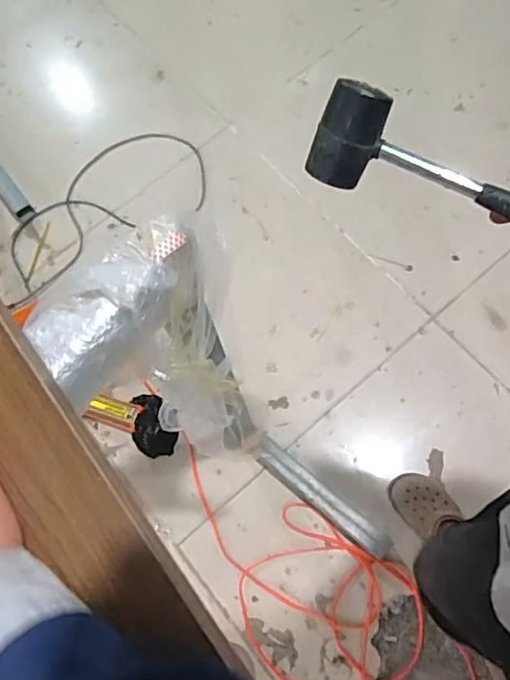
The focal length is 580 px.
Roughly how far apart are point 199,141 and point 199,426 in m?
0.861

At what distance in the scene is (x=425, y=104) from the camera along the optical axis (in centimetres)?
161.9

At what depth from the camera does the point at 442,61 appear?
64.92 inches

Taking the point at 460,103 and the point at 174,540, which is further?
the point at 460,103

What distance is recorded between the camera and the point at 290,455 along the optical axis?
4.214 ft

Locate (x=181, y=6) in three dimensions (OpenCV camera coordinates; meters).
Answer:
(-0.219, -0.993, 1.695)

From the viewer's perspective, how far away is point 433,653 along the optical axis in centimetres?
117.2

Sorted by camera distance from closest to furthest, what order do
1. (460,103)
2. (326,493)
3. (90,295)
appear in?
(90,295) < (326,493) < (460,103)

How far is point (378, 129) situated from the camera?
0.429 metres

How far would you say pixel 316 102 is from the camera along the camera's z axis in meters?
1.651

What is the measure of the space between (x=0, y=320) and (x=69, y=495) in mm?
143

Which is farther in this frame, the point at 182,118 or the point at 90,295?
the point at 182,118

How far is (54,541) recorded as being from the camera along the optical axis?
380mm

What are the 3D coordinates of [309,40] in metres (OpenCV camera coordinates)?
(0.160, -0.883, 1.676)

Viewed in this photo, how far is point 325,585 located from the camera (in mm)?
1243

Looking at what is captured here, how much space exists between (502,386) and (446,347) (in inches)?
5.97

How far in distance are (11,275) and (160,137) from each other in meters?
0.553

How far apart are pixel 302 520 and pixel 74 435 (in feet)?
3.172

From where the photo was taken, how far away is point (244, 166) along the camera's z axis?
5.151 ft

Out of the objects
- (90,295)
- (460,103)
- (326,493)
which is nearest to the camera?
(90,295)

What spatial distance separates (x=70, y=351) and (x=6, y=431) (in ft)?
0.265

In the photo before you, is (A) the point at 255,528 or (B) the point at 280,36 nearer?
(A) the point at 255,528

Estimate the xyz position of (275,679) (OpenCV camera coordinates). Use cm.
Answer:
(4.4, 71.4, 123.1)
